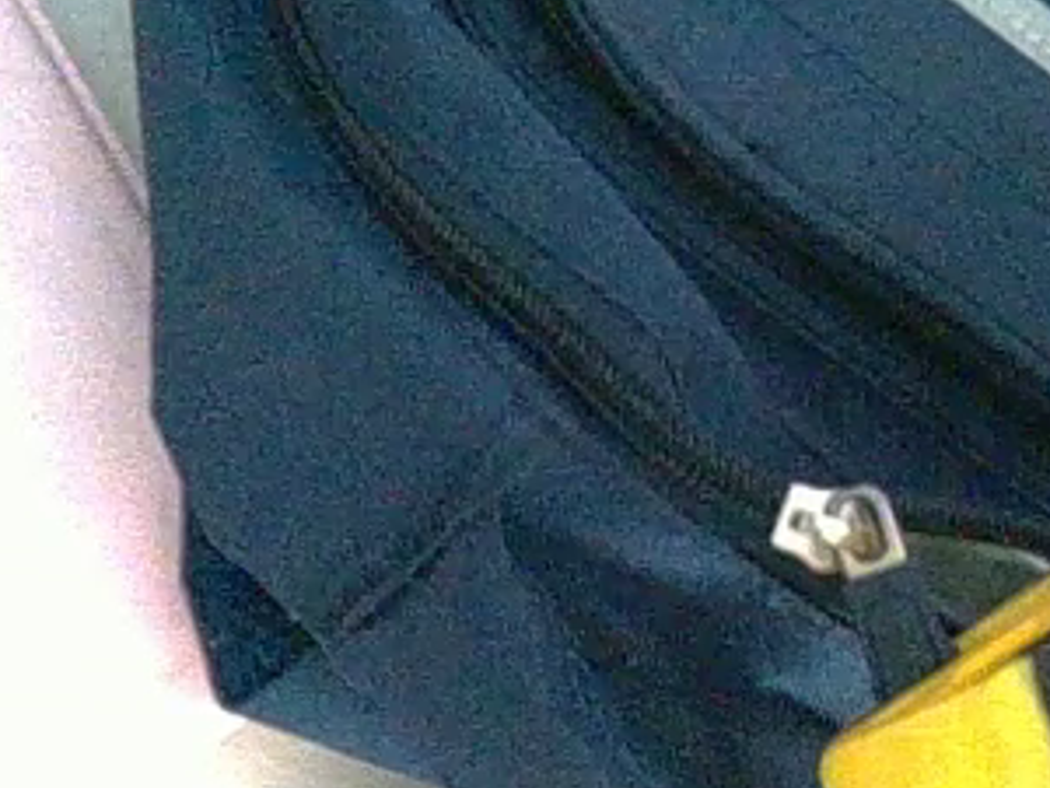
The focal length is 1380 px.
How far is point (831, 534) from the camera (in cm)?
18.0
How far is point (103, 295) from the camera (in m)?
0.225
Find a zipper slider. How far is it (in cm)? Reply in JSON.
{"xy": [831, 527], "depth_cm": 17.9}
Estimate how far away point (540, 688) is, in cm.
17.9
